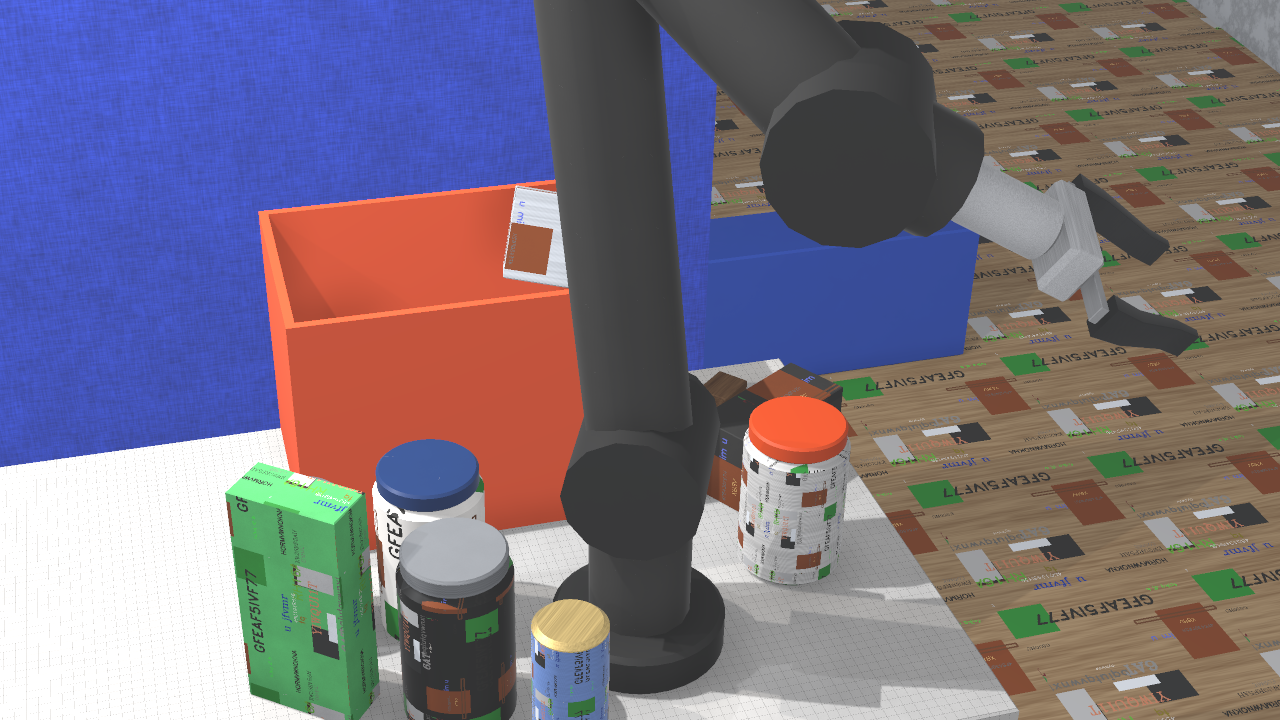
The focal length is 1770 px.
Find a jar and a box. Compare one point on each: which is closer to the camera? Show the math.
Jar: pixel (457, 622), depth ~ 120.5 cm
Box: pixel (535, 239), depth ~ 141.7 cm
Depths: 120.5 < 141.7
Answer: jar
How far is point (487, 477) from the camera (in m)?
1.452
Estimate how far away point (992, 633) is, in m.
2.709
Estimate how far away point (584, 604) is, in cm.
119.6
